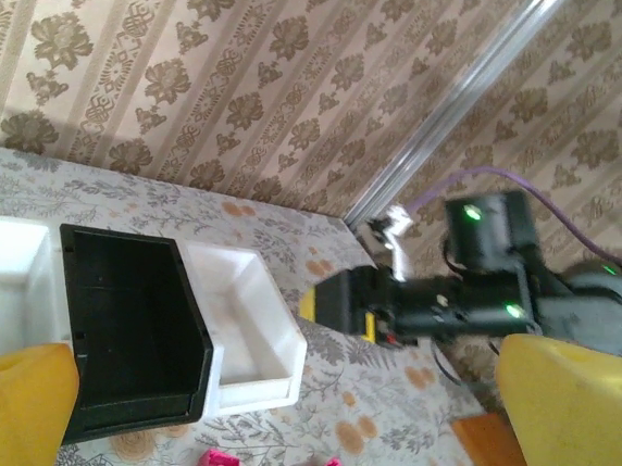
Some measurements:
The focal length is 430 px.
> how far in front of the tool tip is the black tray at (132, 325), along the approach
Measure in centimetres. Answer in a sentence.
Along where the gripper points, the separation between its tips and the black tray at (132, 325) is 27.5 centimetres.
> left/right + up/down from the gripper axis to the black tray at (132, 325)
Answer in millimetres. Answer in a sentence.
The alignment correction needed for the black tray at (132, 325) in the gripper's frame is 156 millimetres left and 235 millimetres down.
